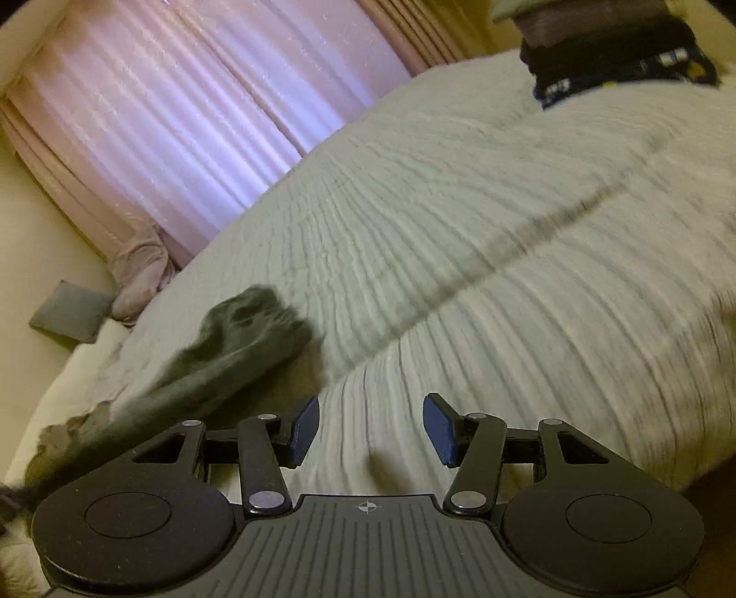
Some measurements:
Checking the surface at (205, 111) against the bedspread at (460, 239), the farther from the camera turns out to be the surface at (205, 111).
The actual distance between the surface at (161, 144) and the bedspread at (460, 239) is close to 1.9 m.
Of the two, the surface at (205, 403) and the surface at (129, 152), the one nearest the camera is the surface at (205, 403).
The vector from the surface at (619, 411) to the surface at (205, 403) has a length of 0.3 m.
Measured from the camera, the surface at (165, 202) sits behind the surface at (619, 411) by 1.5 m.
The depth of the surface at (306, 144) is 1.7 m.
